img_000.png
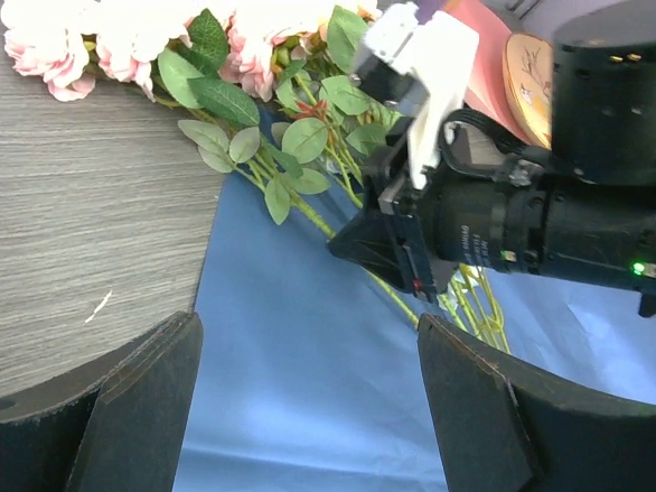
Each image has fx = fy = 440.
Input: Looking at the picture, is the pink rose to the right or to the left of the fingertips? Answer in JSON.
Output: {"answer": "left"}
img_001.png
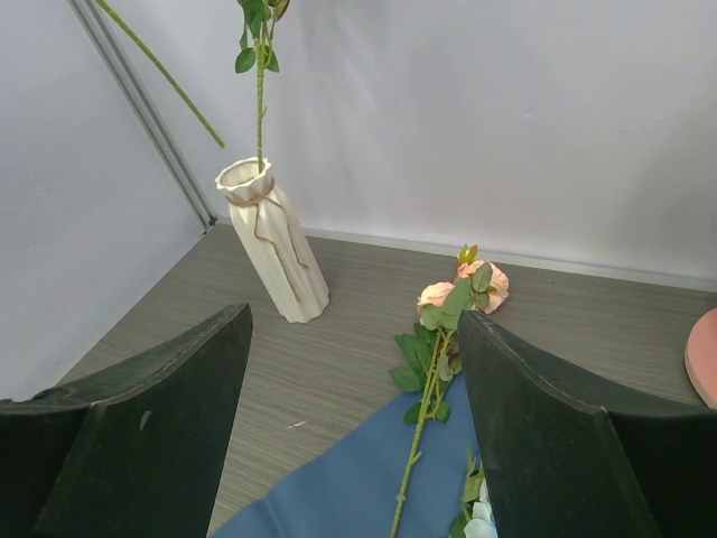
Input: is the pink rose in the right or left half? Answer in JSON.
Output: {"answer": "right"}
